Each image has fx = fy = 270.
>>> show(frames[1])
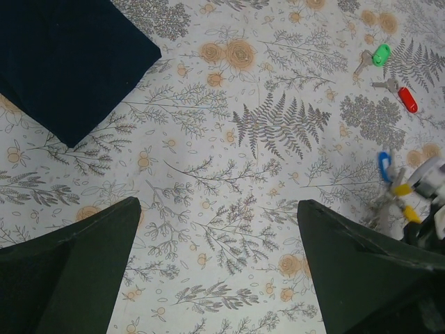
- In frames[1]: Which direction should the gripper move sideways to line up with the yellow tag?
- right
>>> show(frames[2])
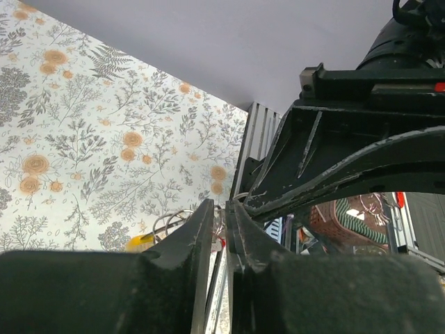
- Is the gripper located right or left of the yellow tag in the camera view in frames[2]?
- right
